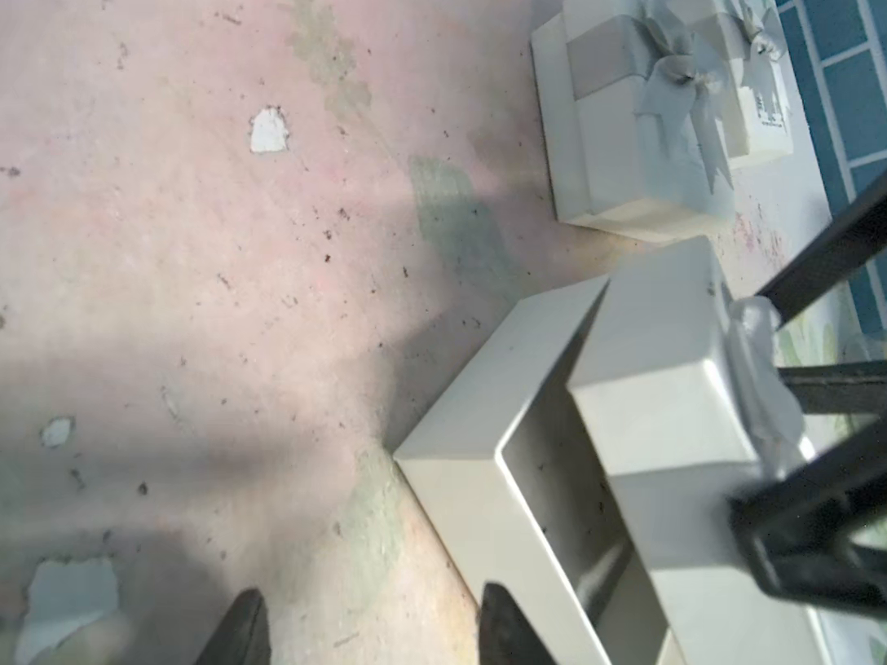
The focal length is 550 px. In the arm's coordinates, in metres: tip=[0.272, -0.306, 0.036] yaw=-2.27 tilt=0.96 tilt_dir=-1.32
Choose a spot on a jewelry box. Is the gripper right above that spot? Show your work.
Jewelry box: at (463, 445)
Where the gripper would land: (309, 573)
Error right in the image ≈ 0.024 m
Error up in the image ≈ 0.023 m
Image right, in the arm's axes = (cos(yaw), sin(yaw)) = (cos(-2.27), sin(-2.27)) = (-0.644, -0.765)
Image up, in the arm's axes = (-sin(yaw), cos(yaw)) = (0.765, -0.644)
Move = error right · image right + error up · image up = 0.024 · (-0.644, -0.765) + 0.023 · (0.765, -0.644) = (0.002, -0.033) m
Target = tip + move = (0.272, -0.306) + (0.002, -0.033) = (0.274, -0.339) m
Distance to move = √(0.002² + (-0.033)²) = 0.033 m
Lined up (within 0.02 m)? 0.033 ≥ 0.02, so no
